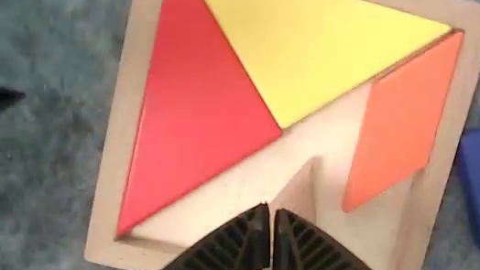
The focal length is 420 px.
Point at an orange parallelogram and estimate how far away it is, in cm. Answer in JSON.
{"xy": [402, 124], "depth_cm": 14.8}
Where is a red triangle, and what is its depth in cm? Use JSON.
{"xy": [192, 124], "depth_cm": 14.5}
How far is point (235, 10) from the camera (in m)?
0.140
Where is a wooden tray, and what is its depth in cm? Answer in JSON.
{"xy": [127, 115], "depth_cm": 14.4}
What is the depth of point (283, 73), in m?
0.143
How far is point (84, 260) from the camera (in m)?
0.158
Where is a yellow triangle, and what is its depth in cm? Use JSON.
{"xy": [302, 33], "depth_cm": 14.2}
